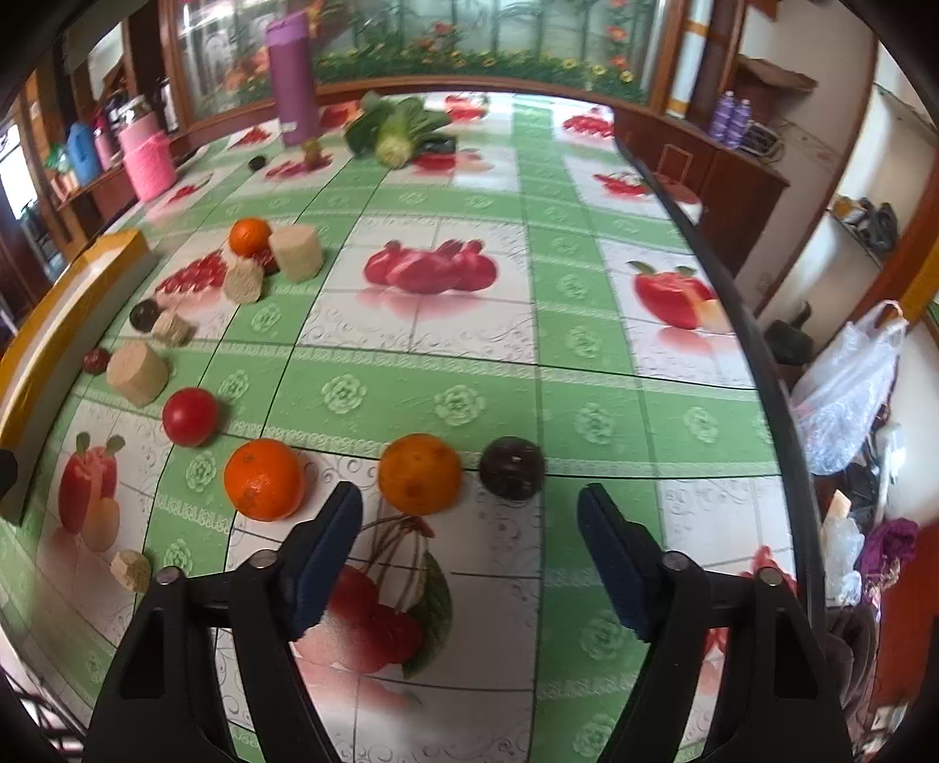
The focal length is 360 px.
which is deeper the purple bottle located at (294,125) or the dark round fruit located at (513,462)
Tell me briefly.
The purple bottle is the farther one.

Can I get the width of the dark round fruit located at (513,462) (m)? Tell me briefly.
Around 0.026 meters, I'd say.

How distant is the orange located at (265,483) from the purple bottle located at (294,125) (m)? Tell me briefly.
Close to 0.511 meters.

